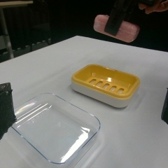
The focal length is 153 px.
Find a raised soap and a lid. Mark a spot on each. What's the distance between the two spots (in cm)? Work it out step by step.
Raised soap: pixel (124, 29), depth ~ 26.2 cm
Lid: pixel (56, 127), depth ~ 25.2 cm
Gap across the image ~ 20.4 cm
Depth gap = 26.2 - 25.2 = 1.0 cm
Total distance = sqrt(gap across the image**2 + depth gap**2) = sqrt(20.4**2 + 1.0**2) = 20.4 cm
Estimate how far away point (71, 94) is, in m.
0.34
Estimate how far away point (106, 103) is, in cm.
29.4
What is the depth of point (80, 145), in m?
0.22
